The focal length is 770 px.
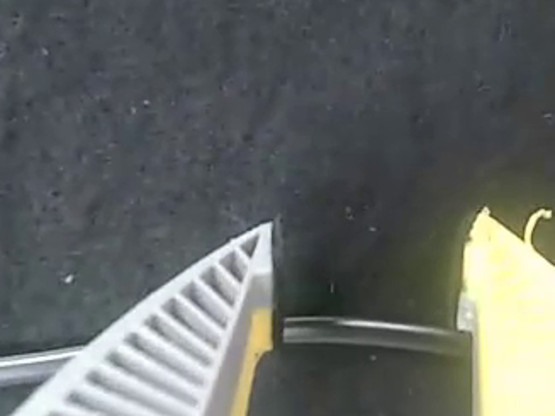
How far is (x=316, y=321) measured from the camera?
5.28 inches

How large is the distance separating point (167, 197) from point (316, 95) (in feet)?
0.101

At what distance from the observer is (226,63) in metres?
0.131

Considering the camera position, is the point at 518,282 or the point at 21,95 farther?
the point at 21,95

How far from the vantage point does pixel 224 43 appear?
0.429 ft

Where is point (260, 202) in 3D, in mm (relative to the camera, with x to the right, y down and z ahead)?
(-3, -1, 133)

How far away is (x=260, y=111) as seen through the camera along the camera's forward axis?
0.432 feet

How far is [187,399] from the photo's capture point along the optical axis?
93mm

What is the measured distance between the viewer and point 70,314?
13.8 centimetres

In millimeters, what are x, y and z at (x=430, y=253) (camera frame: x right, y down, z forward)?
(26, 8, 132)

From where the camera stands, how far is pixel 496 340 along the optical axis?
0.097 meters

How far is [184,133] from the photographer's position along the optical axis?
0.133 metres

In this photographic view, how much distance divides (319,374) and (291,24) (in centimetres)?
6.0

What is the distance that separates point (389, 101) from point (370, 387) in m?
0.049

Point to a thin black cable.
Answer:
(350, 333)

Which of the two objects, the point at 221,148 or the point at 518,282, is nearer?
the point at 518,282
